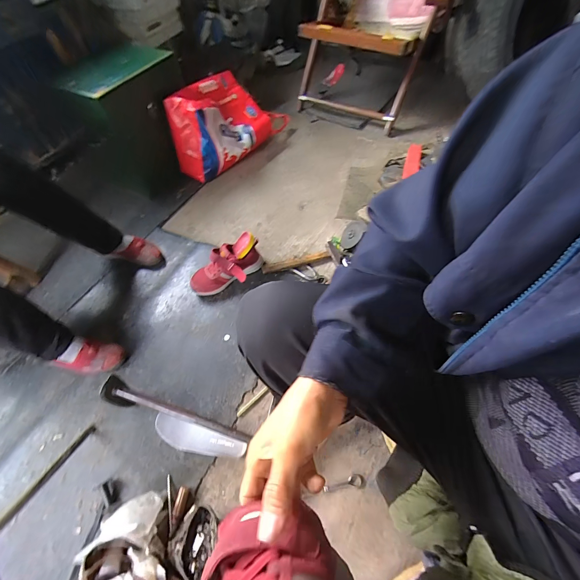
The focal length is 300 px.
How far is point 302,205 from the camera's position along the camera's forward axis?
101.2 centimetres

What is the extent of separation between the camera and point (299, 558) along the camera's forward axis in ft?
0.781

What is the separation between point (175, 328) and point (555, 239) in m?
0.806

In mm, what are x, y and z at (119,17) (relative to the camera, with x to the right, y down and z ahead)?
(-545, -870, 959)

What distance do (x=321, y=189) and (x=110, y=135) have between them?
2.157ft

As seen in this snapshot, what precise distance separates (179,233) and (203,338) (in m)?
0.389

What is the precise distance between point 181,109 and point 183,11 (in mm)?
393

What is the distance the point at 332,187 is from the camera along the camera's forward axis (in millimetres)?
1028

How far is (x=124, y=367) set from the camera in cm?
76.2

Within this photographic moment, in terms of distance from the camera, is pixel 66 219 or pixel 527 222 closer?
pixel 527 222

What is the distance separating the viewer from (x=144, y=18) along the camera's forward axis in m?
0.947

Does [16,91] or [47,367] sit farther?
[16,91]

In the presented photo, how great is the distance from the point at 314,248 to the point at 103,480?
76.8 centimetres

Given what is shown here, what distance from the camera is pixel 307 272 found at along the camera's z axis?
895mm

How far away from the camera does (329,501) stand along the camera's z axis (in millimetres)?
601

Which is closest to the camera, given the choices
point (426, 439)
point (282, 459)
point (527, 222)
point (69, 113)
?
point (527, 222)

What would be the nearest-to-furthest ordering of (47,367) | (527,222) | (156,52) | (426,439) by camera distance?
(527,222)
(426,439)
(47,367)
(156,52)

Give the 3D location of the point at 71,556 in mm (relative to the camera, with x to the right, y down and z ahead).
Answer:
(-400, 488, 550)

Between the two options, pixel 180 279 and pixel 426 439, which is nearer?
pixel 426 439

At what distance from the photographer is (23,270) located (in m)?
0.840

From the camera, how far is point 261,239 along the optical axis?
3.254 ft

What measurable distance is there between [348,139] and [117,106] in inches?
28.60

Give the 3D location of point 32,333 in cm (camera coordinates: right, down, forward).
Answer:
(-55.1, 9.3, 64.3)
